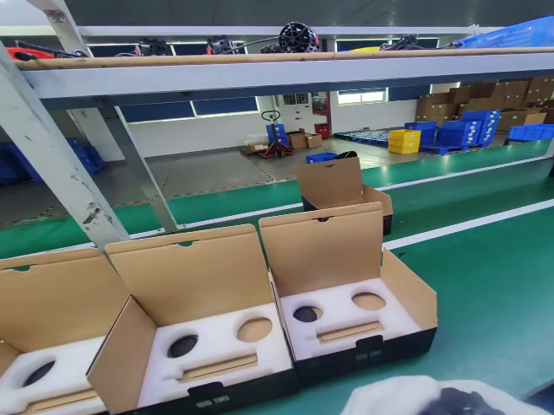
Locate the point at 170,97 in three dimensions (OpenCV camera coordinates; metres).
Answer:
(-0.265, -0.367, 0.707)

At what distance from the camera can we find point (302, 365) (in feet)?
1.124

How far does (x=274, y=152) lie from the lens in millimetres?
5311

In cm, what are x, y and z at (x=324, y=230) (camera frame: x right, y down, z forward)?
(8.1, 5.1, 43.4)

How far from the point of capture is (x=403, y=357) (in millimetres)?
374

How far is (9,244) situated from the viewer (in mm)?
1082

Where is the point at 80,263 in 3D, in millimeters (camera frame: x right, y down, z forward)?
(-275, 104, 397)

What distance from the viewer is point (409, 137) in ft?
15.705

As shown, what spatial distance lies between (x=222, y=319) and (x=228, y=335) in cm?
3.6

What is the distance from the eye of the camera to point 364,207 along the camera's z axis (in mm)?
429

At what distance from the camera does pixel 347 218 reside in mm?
433

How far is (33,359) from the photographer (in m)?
0.454

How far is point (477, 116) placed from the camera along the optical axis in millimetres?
4485
